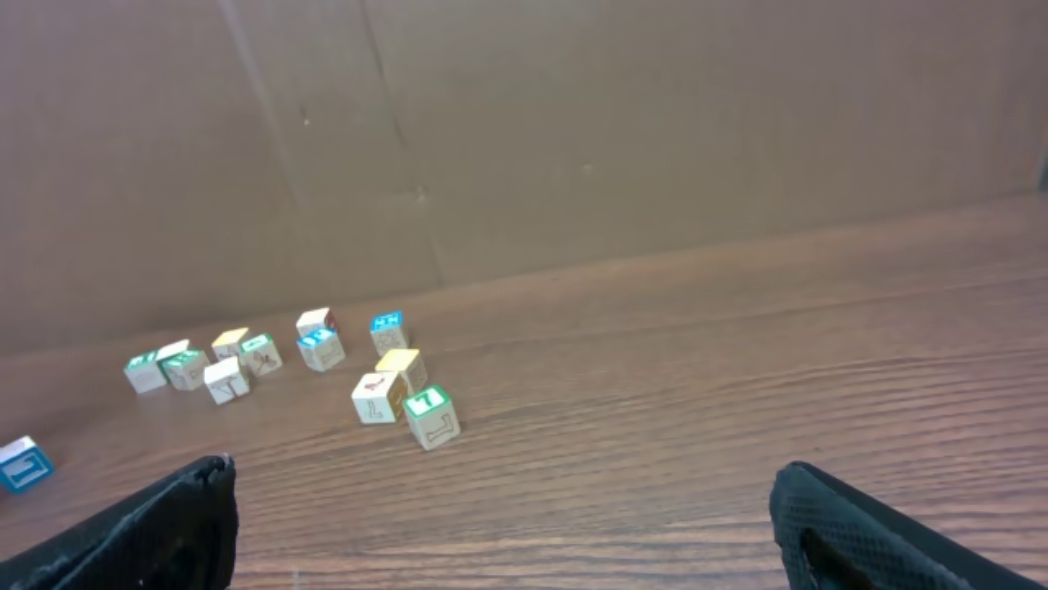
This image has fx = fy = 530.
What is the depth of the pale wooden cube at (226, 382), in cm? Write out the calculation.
Actual size: about 3.8 cm
Edge pixels: (216, 362), (234, 397)
Size in pixels = sqrt((234 - 216)^2 + (397 - 362)^2) = 39 px
Distance = focal length * actual size / size in pixels = 530 * 3.8 / 39 = 51.6 cm
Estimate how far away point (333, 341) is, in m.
0.523
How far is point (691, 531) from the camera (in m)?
0.283
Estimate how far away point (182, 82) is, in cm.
56.8
